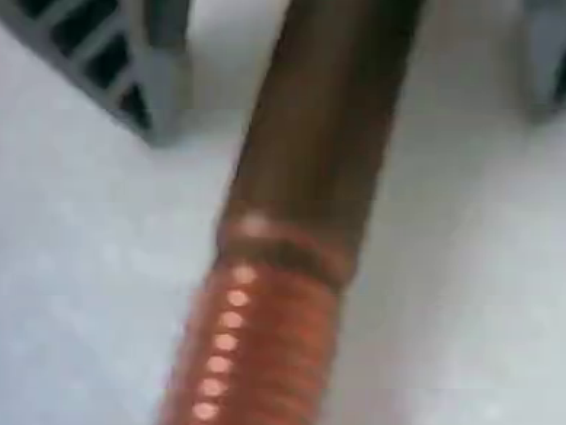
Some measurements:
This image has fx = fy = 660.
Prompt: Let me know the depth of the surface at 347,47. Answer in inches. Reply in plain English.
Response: Approximately 3 inches.

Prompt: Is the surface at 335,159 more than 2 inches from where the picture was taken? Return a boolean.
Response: true

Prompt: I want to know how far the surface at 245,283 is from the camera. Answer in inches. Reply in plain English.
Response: Around 3 inches.

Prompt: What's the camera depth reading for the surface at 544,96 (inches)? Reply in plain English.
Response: 4 inches or so.

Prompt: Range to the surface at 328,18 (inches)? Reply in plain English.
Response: The surface at 328,18 sits about 3 inches away.

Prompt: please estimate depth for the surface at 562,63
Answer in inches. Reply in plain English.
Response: The camera is 4 inches from the surface at 562,63.

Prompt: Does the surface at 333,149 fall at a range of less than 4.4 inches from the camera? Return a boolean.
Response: true

